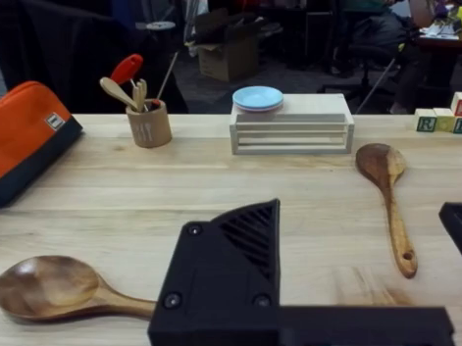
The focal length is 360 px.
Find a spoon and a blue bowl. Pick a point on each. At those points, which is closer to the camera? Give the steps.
Spoon: pixel (50, 288), depth ≈ 32.9 cm
Blue bowl: pixel (257, 97), depth ≈ 55.6 cm
Compare the depths: 32.9 < 55.6
Answer: spoon
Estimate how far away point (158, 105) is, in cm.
55.6
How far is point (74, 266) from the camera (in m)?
0.350
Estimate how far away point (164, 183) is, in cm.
48.9
